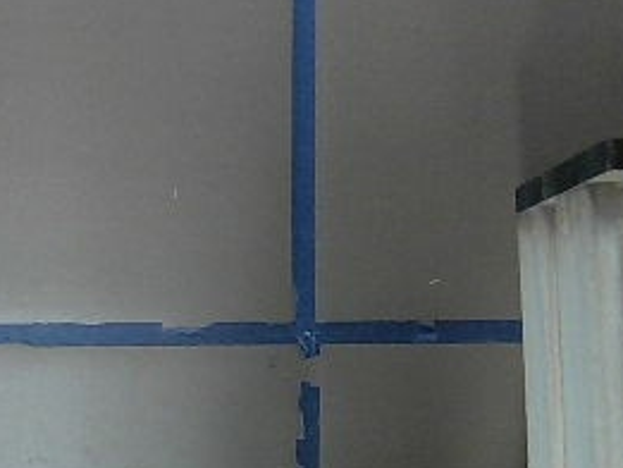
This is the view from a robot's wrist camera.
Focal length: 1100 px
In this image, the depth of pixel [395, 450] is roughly 48.1 cm.
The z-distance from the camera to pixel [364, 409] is 48.0 cm.
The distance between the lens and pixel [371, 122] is 48.5 cm.
